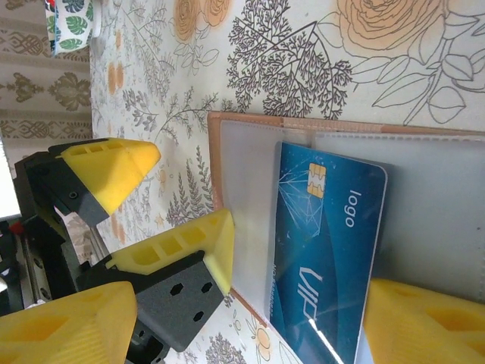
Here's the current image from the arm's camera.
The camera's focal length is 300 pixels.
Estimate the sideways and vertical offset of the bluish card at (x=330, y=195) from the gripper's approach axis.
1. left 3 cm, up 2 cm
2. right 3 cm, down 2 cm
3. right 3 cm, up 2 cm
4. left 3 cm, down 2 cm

3

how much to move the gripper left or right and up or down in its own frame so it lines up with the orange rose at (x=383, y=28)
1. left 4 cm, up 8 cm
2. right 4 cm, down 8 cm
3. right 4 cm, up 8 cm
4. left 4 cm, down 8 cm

3

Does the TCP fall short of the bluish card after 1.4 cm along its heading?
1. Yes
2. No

1

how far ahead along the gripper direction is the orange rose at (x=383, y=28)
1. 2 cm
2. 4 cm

2

